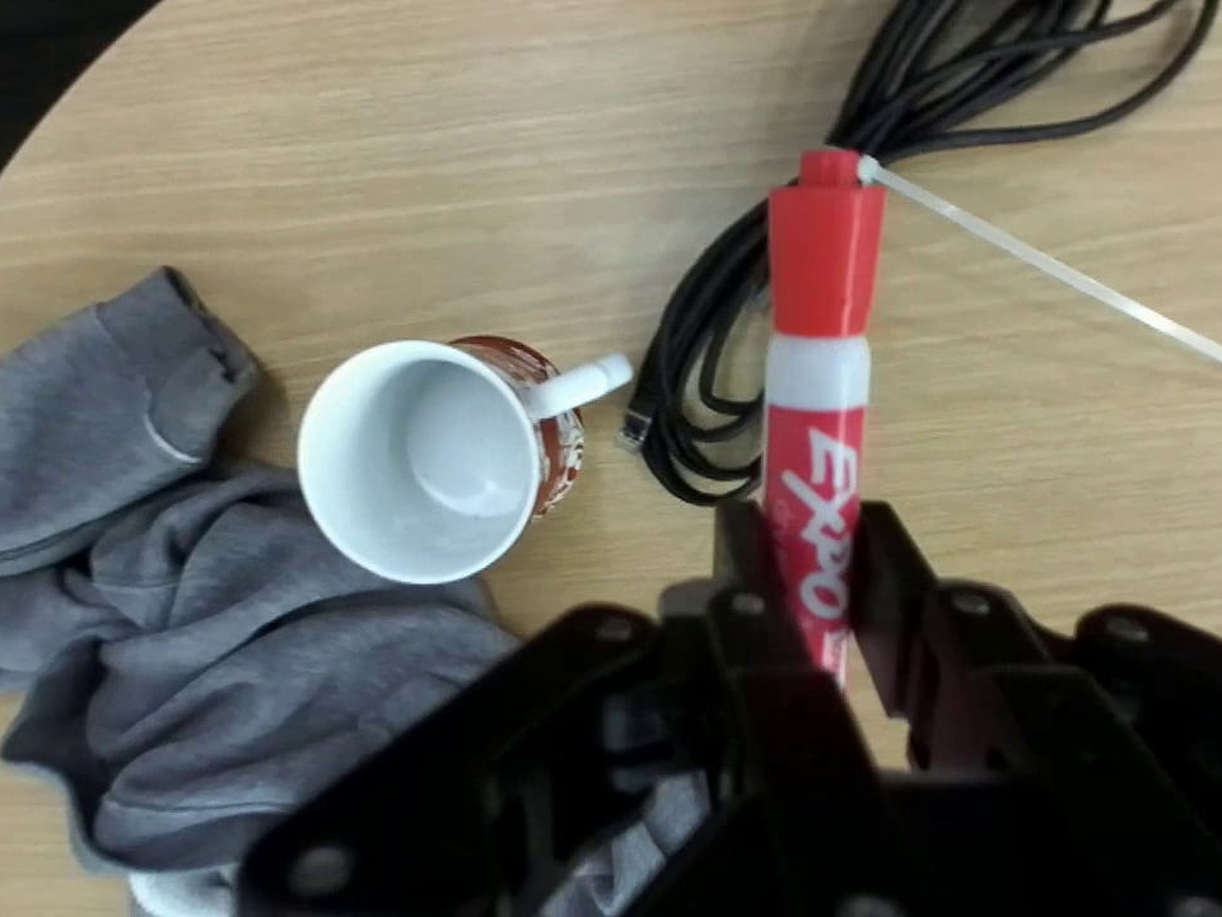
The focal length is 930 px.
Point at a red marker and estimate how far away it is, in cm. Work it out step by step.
Pixel: (825, 212)
Endpoints: (768, 410), (863, 418)
Span in pixels = sqrt((863 - 768)^2 + (418 - 410)^2) = 95 px
Real span: about 1.5 cm
Depth = focal length * real span / span in pixels = 930 * 1.5 / 95 = 14.7 cm
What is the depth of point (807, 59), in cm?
39.1
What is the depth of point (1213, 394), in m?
0.389
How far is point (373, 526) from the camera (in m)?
0.373
